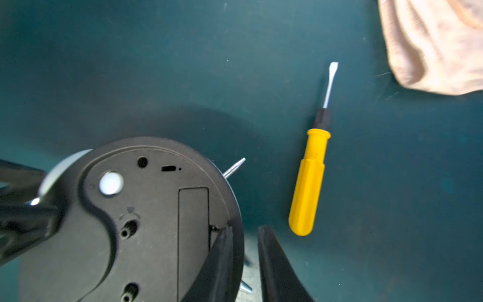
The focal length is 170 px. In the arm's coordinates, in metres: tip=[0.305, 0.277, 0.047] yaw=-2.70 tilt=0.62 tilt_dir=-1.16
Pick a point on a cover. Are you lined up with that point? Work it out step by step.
Cover: pixel (193, 235)
Going straight down, the gripper lands at: (242, 240)
Error right in the picture ≈ -0.027 m
Error up in the picture ≈ 0.004 m
Picture right, in the arm's axes = (cos(yaw), sin(yaw)) = (cos(-2.70), sin(-2.70)) = (-0.904, -0.427)
Picture up, in the arm's axes = (-sin(yaw), cos(yaw)) = (0.427, -0.904)
Move = error right · picture right + error up · picture up = -0.027 · (-0.904, -0.427) + 0.004 · (0.427, -0.904) = (0.026, 0.008) m
Target = tip + move = (0.305, 0.277) + (0.026, 0.008) = (0.331, 0.285) m
Length of the move = √(0.026² + 0.008²) = 0.027 m
Lined up (within 0.02 m)? 0.027 ≥ 0.02, so no
